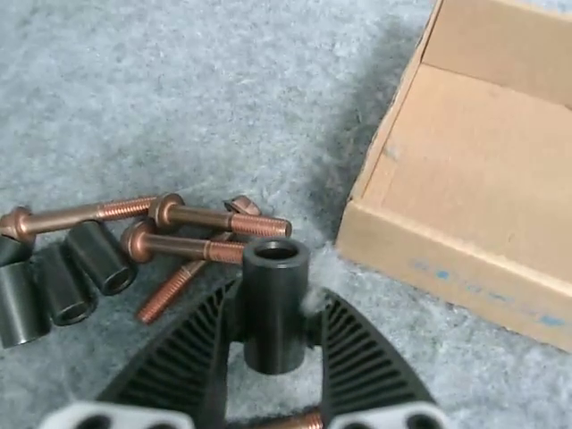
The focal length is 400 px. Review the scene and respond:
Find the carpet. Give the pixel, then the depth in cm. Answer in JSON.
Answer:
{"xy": [179, 80], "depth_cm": 25.5}

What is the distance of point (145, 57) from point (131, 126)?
0.189ft

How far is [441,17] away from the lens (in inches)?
9.04

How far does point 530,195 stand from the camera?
21.5cm

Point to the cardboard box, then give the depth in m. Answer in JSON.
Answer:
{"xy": [429, 259], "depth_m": 0.162}

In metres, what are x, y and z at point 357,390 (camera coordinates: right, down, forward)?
(0.013, 0.038, 0.087)

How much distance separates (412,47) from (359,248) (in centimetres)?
16.3

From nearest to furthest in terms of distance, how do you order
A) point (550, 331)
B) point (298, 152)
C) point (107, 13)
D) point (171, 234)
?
point (550, 331), point (171, 234), point (298, 152), point (107, 13)

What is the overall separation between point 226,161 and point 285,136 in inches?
1.48

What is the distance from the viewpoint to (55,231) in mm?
206

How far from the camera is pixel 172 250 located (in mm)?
187

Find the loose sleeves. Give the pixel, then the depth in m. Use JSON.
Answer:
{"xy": [67, 278], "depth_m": 0.184}

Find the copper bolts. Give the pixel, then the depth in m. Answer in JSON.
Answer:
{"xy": [210, 218], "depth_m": 0.190}

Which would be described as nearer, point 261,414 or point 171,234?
point 261,414

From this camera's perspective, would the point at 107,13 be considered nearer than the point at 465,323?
No

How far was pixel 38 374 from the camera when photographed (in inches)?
6.91

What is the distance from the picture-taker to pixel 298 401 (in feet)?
0.557

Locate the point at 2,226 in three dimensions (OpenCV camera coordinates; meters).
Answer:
(-0.142, 0.006, 0.194)

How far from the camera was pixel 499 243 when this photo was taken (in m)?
0.202

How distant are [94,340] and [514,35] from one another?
0.869 feet

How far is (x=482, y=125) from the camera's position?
237 mm
